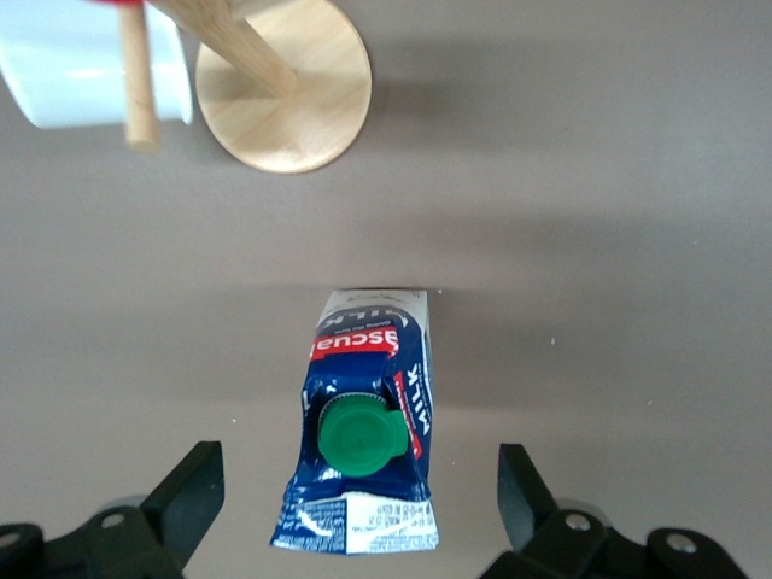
fingertip-to-cup located at (60, 45) displacement (cm; count left and up and forward as positive) = [12.1, 15.9, 3.4]
